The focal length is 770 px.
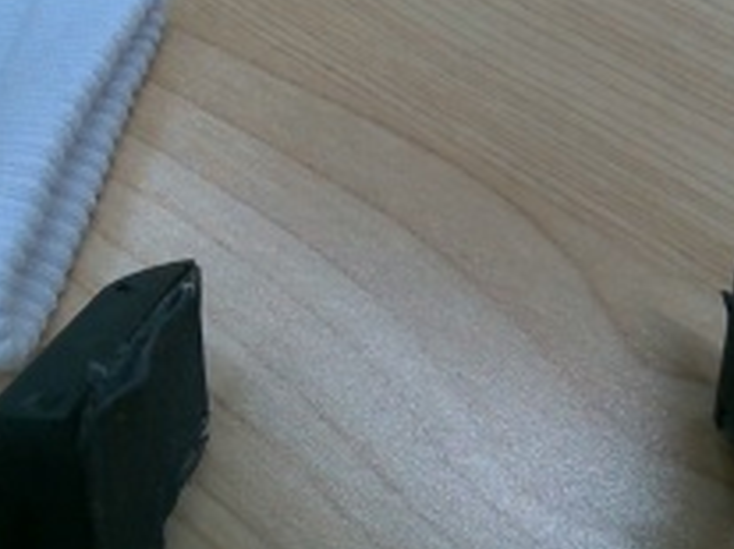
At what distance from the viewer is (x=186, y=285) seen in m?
0.087

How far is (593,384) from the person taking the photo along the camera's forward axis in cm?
10.7

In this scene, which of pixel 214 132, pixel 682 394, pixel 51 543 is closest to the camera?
pixel 51 543

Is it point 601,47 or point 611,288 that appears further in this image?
point 601,47

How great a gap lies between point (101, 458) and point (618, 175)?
0.090m

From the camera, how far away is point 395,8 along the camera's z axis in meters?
0.139

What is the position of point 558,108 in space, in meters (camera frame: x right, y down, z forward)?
(0.032, -0.028, 0.128)

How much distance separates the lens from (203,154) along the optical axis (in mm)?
127

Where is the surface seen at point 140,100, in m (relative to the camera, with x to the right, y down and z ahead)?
(-0.039, -0.030, 0.133)

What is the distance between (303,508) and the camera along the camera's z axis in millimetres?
102

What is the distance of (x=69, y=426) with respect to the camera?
0.204 feet

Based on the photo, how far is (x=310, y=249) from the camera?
4.66 inches

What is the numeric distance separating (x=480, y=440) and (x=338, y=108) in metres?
0.060

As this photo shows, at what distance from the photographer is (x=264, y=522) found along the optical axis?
0.332 feet

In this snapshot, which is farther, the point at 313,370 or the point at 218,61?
the point at 218,61

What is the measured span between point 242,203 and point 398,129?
1.12 inches

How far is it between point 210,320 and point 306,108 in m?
0.040

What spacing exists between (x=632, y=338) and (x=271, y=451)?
0.176 ft

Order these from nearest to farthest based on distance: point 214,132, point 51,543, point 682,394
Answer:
point 51,543, point 682,394, point 214,132

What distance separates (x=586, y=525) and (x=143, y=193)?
83 millimetres

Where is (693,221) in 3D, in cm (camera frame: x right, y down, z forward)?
(5.1, -0.8, 11.8)

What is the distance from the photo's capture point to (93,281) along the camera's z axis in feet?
0.387

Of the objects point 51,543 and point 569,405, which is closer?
point 51,543
